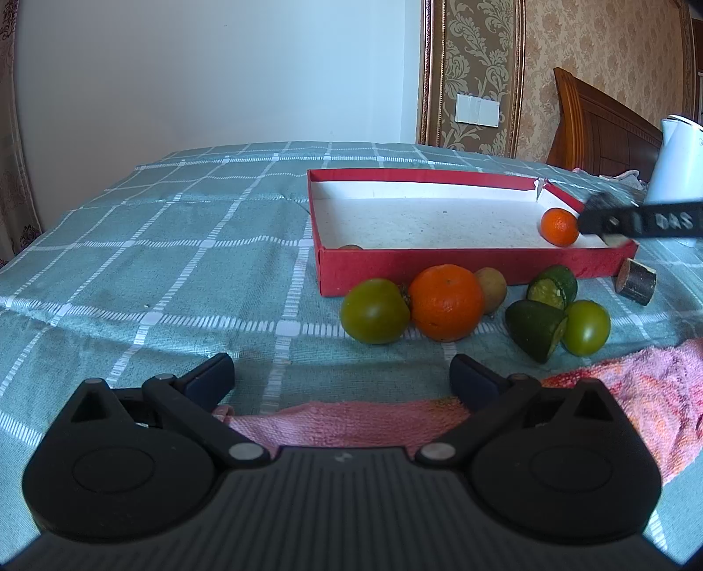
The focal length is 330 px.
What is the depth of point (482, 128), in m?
0.891
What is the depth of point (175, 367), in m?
0.150
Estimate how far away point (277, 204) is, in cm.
34.4
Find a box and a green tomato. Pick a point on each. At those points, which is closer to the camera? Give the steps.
Box: pixel (432, 255), depth ≈ 19.2 cm
Green tomato: pixel (375, 311), depth ≈ 15.8 cm
Depths: 15.8 < 19.2
Closer to the camera: green tomato
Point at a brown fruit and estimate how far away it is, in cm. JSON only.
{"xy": [491, 286], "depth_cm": 18.5}
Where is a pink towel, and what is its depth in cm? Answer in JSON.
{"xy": [352, 424], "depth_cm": 11.6}
